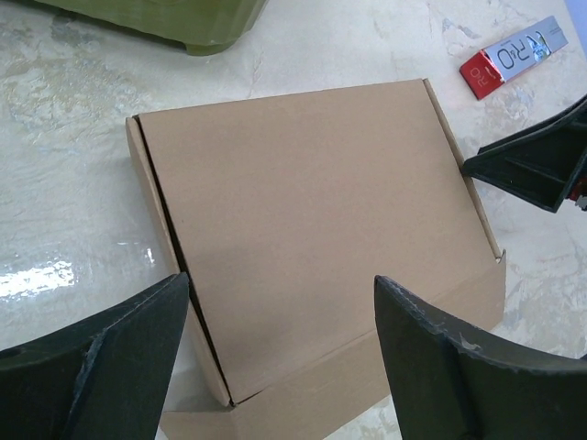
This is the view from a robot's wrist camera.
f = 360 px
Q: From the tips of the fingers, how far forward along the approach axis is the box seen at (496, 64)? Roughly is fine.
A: 34 centimeters
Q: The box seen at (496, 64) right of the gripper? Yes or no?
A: Yes
